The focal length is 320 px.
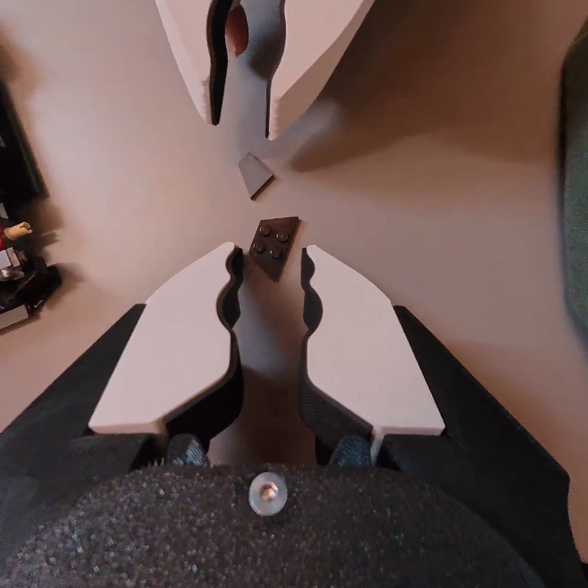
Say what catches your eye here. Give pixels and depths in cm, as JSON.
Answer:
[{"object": "table", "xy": [123, 97], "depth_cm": 14.3}, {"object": "small grey tile", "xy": [255, 175], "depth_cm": 14.5}]

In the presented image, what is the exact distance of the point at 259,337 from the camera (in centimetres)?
14.6

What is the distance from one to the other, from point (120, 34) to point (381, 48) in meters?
0.128

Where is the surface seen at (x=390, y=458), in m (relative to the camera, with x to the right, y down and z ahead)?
(0.018, 0.030, 0.064)

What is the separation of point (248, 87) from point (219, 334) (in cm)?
12.8

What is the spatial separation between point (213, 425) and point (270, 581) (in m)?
0.034

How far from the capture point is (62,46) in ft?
0.464

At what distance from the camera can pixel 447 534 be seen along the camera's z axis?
0.161 ft

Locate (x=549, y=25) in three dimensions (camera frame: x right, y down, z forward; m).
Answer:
(0.124, -0.132, 0.156)

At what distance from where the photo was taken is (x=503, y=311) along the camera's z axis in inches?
6.00

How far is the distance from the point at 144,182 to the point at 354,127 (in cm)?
10.3

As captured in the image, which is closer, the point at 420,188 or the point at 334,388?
the point at 334,388

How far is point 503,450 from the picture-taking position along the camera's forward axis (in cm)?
6.4

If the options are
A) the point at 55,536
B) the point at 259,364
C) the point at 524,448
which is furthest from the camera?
the point at 259,364

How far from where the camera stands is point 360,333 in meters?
0.086

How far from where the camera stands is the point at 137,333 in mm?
81

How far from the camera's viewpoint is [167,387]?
0.226 feet

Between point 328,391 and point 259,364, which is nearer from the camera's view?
point 328,391
